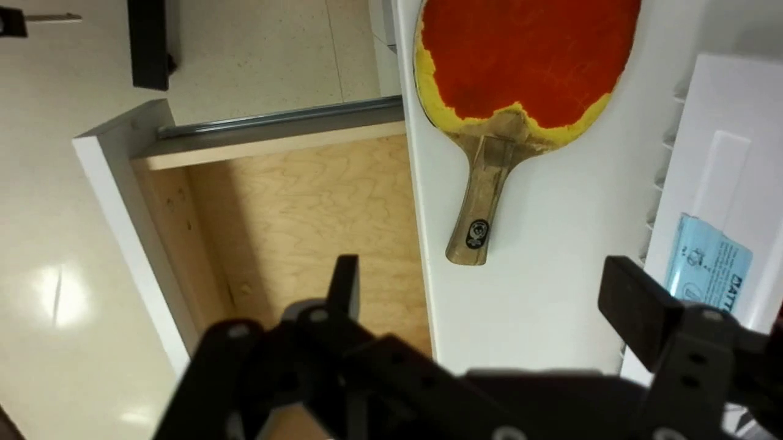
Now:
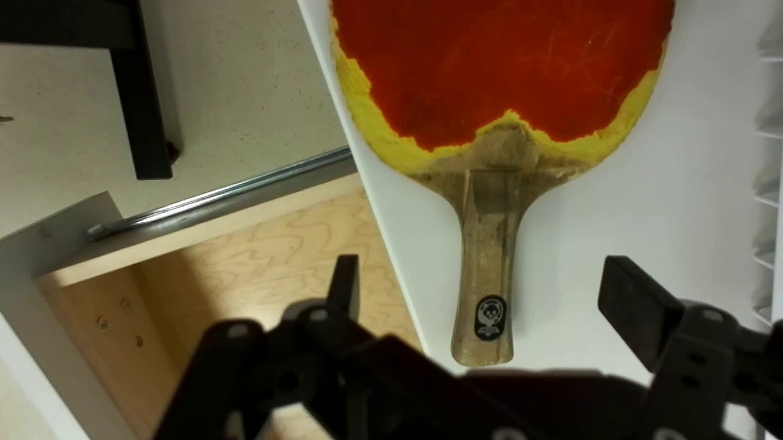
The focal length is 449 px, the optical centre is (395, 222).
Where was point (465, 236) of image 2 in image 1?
[472, 178]
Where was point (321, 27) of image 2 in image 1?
[410, 24]
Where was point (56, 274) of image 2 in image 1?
[147, 160]
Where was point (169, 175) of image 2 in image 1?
[165, 86]
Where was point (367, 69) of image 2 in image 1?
[435, 59]
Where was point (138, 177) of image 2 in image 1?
[134, 84]
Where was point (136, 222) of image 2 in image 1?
[198, 130]
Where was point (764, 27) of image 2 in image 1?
[679, 77]
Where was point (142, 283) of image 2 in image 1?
[190, 179]
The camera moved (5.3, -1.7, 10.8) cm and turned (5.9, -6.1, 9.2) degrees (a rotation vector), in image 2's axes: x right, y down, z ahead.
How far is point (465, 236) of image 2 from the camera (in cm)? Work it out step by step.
In image 1: (472, 178)
Lens distortion: small
Without the rotation = (472, 178) rotated by (-5.9, 6.1, -9.2) degrees = (517, 208)
Shift in x = 517 - 465 = 52 px
Pixels from centre = 517 - 395 = 122 px
Depth = (focal length · move right - pixels from centre · move ahead) / shift = (449 · 5.3 - 122 · 10.8) / 52 = (2379.7 - 1317.6) / 52 = 1062.1 / 52 = 20.4 cm
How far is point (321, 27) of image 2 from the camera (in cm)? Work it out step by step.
In image 1: (410, 24)
Lens distortion: small
Without the rotation = (410, 24) rotated by (-5.9, 6.1, -9.2) degrees = (429, 72)
Shift in x = 429 - 321 = 108 px
Pixels from centre = 429 - 395 = 34 px
Depth = (focal length · move right - pixels from centre · move ahead) / shift = (449 · 5.3 - 34 · 10.8) / 108 = (2379.7 - 367.2) / 108 = 2012.5 / 108 = 18.6 cm
